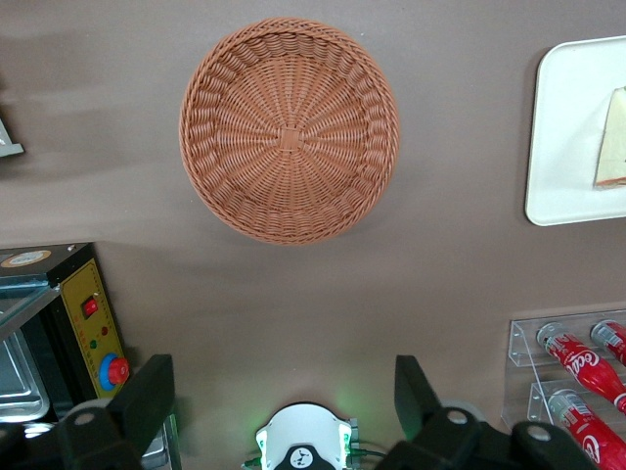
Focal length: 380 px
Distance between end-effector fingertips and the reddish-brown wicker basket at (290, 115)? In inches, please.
I estimate 17.2 inches.
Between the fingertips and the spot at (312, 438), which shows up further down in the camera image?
In the camera image, the spot at (312, 438) appears further down.
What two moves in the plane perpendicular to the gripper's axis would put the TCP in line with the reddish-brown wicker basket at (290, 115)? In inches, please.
Move the gripper 0.9 inches to the left and 6.5 inches up.
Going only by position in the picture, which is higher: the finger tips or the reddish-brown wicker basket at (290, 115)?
The reddish-brown wicker basket at (290, 115) is higher in the picture.
